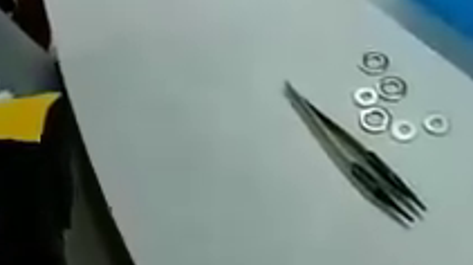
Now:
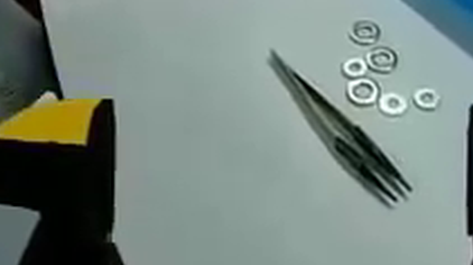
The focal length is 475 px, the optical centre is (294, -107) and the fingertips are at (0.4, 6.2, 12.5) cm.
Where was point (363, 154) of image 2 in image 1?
[378, 178]
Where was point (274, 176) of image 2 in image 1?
[292, 201]
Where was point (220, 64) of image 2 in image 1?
[230, 95]
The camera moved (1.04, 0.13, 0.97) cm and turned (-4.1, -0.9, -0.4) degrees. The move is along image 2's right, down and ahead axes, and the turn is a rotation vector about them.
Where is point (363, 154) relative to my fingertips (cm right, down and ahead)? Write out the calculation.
Match in image 1: (378, 178)
Lens distortion: too large to triangulate
Depth ≈ 21.8 cm
Right of the camera ≈ 3.6 cm
Down from the camera ≈ 13.5 cm
From the fingertips = (right, down, depth) - fingertips = (3.6, 13.5, 21.8) - (0.4, 6.2, 12.5) = (3.2, 7.3, 9.3) cm
Between the fingers? no
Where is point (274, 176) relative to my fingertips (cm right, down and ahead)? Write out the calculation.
Match in image 1: (292, 201)
Lens distortion: significant, but it mostly cancels in the depth
Corrected for the turn = (292, 201) rotated by (4.1, 0.9, 0.4) degrees = (297, 155)
Parallax in x = 297 - 274 = 23 px
Pixels from centre = 297 - 294 = 3 px
Depth = (focal length · move right - pixels from centre · move ahead) / parallax = (475 · 1.04 - 3 · 0.97) / 23 = (494 - 2.91) / 23 = 491.09 / 23 = 21.4 cm
Right of the camera ≈ -1.0 cm
Down from the camera ≈ 14.6 cm
From the fingertips = (right, down, depth) - fingertips = (-1.0, 14.6, 21.4) - (0.4, 6.2, 12.5) = (-1.4, 8.4, 8.9) cm
Between the fingers? no
